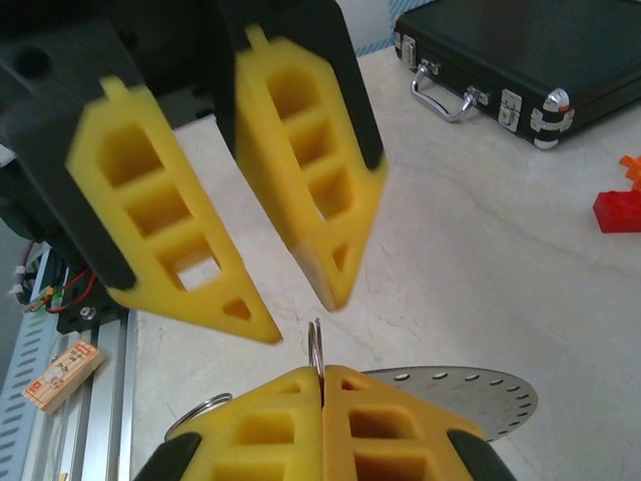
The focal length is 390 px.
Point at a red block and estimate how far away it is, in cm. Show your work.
Pixel: (617, 209)
Opposite edges: (616, 191), (618, 231)
Apparent span = sqrt((618 - 616)^2 + (231 - 191)^2) = 40 px
True span: about 3.4 cm
Depth = focal length * true span / apparent span = 390 * 3.4 / 40 = 33.1 cm
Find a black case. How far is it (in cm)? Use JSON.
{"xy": [546, 65], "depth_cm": 39.9}
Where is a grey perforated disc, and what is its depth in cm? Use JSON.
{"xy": [495, 400], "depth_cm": 13.0}
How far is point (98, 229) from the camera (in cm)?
7.4
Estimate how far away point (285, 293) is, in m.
0.364
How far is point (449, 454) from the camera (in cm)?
5.7
